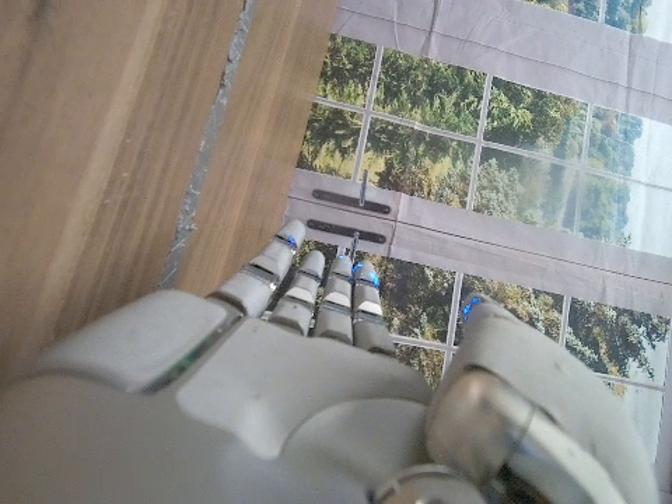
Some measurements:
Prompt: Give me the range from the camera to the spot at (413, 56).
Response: roughly 52.5 centimeters

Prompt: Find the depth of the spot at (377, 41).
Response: roughly 53.1 centimeters

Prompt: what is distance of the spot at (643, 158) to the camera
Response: roughly 48.6 centimeters

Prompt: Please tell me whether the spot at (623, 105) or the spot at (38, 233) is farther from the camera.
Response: the spot at (623, 105)

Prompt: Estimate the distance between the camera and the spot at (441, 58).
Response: roughly 52.2 centimeters

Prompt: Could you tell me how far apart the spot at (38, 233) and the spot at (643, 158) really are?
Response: roughly 76.0 centimeters

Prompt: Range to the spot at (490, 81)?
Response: roughly 51.4 centimeters

